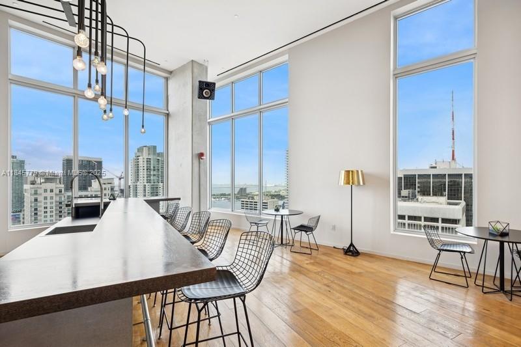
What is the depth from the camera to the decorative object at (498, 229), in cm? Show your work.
Edges: (488, 227), (509, 227)
Actual size across the line of sight: about 28.3 cm
Size in the image = 509 - 488 = 21 px
Focal length: about 230 px
Distance = focal length * actual size / size in the image = 230 * 28.3 / 21 = 310.0 cm
